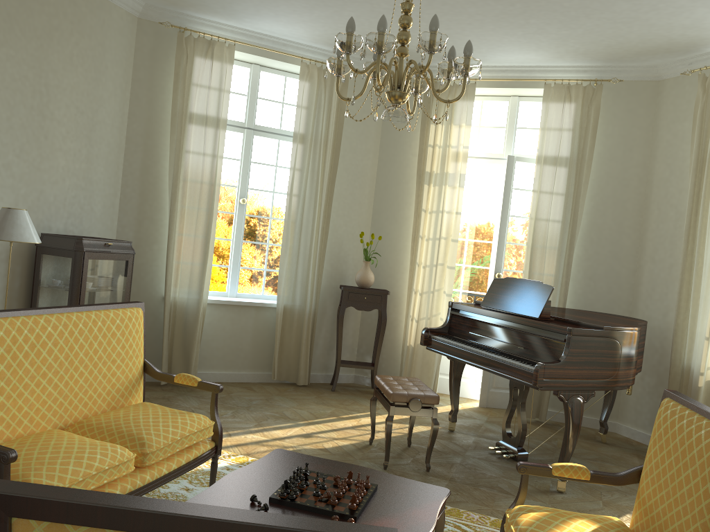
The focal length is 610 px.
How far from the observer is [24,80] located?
15.6ft

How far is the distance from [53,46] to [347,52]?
11.2ft

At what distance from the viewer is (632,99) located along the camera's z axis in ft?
20.0

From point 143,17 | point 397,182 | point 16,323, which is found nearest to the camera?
point 16,323

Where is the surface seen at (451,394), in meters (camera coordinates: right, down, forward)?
(0.86, 1.15, 5.51)

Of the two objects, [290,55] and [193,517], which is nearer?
[193,517]

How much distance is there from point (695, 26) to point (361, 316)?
4206mm

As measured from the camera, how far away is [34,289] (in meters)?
4.93

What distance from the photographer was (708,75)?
218 inches

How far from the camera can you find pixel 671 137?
583 centimetres

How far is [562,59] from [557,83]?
24cm

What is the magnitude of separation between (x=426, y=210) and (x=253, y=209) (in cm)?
189

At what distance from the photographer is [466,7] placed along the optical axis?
505cm

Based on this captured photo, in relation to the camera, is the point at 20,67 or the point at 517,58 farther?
the point at 517,58

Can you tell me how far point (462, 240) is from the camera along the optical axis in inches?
274

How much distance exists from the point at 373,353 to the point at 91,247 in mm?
3194

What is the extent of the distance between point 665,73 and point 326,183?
11.5 ft

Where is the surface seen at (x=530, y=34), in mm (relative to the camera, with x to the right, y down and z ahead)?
(1564, -2064, 5473)

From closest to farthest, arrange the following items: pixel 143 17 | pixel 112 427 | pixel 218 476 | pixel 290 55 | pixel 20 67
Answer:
pixel 112 427 < pixel 218 476 < pixel 20 67 < pixel 143 17 < pixel 290 55

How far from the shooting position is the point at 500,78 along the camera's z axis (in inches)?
250

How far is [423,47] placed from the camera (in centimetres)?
260

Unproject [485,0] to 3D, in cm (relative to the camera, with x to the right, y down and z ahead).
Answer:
(104, -211, 487)

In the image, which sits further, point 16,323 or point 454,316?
point 454,316
